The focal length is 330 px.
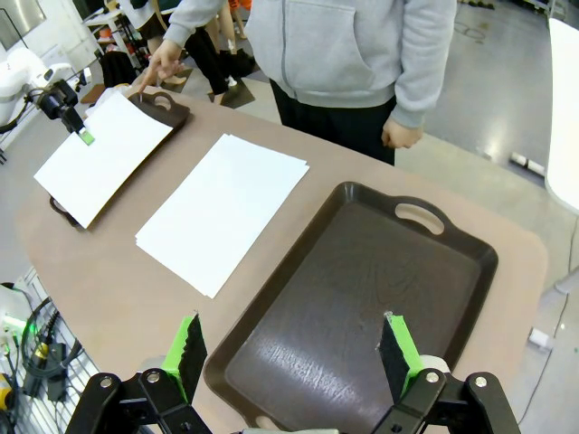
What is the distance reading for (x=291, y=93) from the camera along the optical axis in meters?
0.733

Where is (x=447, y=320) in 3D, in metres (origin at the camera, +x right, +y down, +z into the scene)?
(0.220, 0.134, 0.412)

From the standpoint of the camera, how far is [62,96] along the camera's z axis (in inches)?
22.97

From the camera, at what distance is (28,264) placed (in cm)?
171.8

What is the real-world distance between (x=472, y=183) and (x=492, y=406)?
1762mm

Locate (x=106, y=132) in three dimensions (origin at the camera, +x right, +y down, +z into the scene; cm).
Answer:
(-44.2, -22.2, 67.1)

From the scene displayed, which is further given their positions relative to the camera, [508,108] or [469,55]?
[469,55]

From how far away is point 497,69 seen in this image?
80.48 inches

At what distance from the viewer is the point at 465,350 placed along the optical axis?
1.281 feet

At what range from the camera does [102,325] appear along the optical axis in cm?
50.2

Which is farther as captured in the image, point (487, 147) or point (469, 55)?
point (469, 55)

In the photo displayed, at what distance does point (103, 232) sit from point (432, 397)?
690 mm

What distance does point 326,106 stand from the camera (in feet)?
2.311

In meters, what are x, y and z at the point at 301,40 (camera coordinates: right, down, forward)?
(0.020, -0.357, 0.559)

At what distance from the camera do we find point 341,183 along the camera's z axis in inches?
22.41

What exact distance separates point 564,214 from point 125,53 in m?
3.531

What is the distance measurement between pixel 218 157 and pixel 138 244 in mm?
238

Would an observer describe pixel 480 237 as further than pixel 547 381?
No

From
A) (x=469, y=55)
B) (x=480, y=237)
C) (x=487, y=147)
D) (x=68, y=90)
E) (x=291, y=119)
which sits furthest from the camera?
(x=469, y=55)

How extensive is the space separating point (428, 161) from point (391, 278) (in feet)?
4.664

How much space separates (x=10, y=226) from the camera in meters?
1.966

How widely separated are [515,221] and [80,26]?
461.7 centimetres

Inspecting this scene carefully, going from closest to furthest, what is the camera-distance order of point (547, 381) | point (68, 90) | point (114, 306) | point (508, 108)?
point (114, 306) → point (68, 90) → point (547, 381) → point (508, 108)
